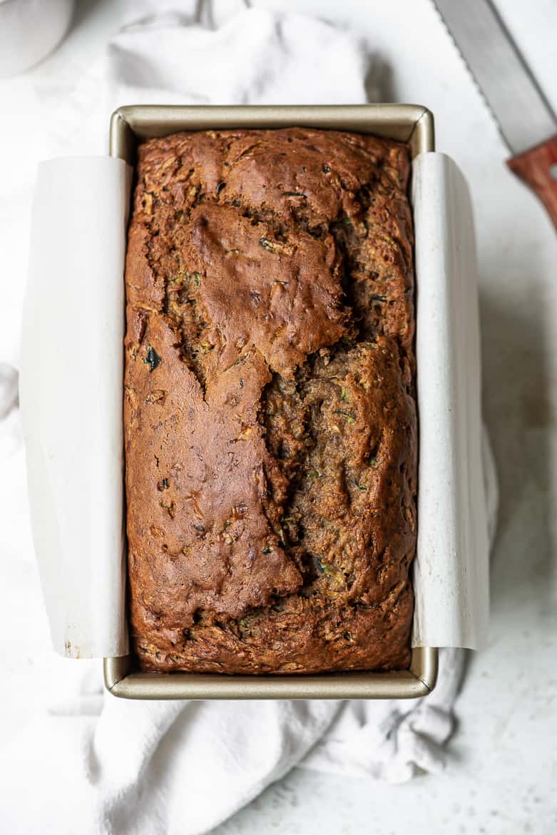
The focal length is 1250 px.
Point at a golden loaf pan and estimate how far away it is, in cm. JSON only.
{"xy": [271, 684], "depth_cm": 50.6}
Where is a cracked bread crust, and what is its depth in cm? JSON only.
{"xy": [270, 404], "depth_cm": 49.3}
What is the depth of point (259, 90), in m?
0.63
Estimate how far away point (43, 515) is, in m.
0.53
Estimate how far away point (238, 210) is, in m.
0.51
